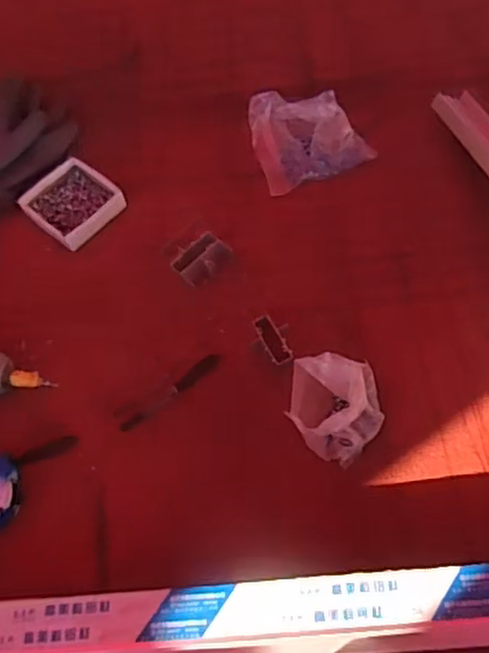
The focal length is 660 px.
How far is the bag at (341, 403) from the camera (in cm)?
70.7
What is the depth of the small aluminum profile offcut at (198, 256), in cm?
81.7
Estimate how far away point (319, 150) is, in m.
0.88
